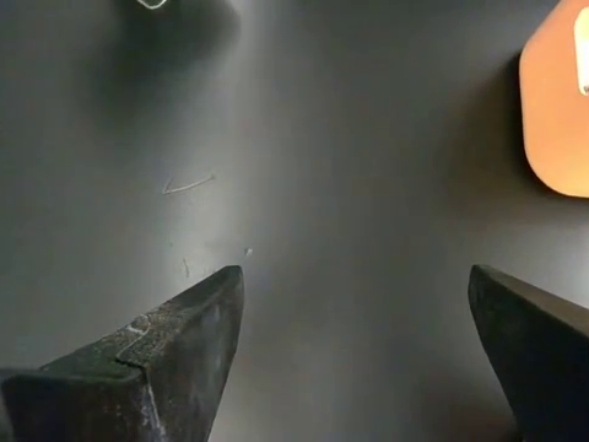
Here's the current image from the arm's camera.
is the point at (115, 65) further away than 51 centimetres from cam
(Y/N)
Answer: N.
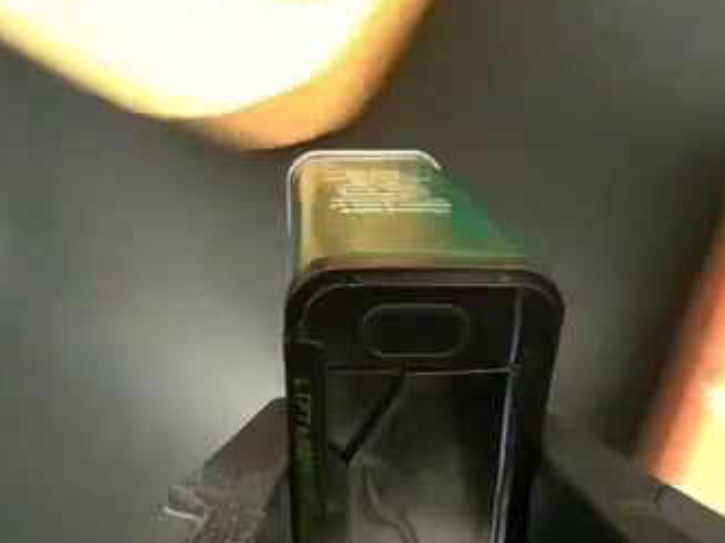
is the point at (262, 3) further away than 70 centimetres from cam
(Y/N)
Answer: N.
